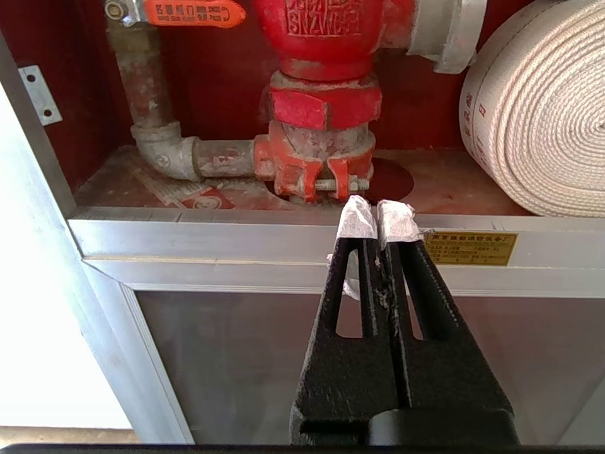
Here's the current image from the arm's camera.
[request] I want to know how far the surface at (437, 21) is from the camera. Use centimetres.
[reply] 26.7
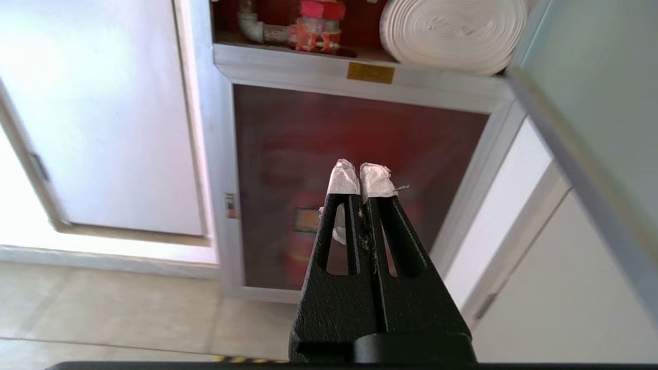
[request] I want to know how far the surface at (146, 326) is from the camera. Use centimetres.
[reply] 119.6
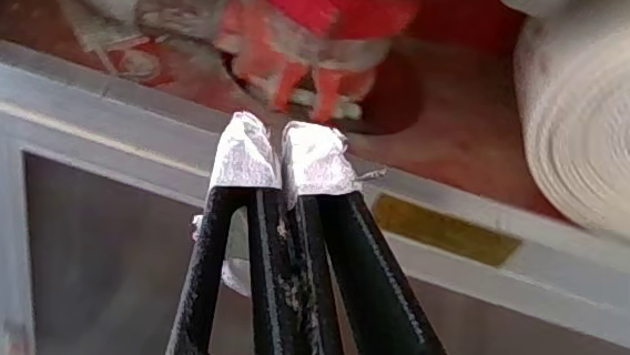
[request] I want to know how far the surface at (196, 203) is from the camera. Use centimetres.
[reply] 47.7
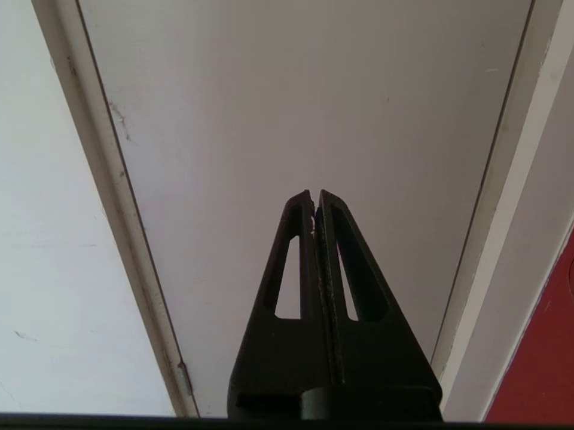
[request] I want to know how far the surface at (63, 245) is from the camera. Use centimetres.
[reply] 59.8
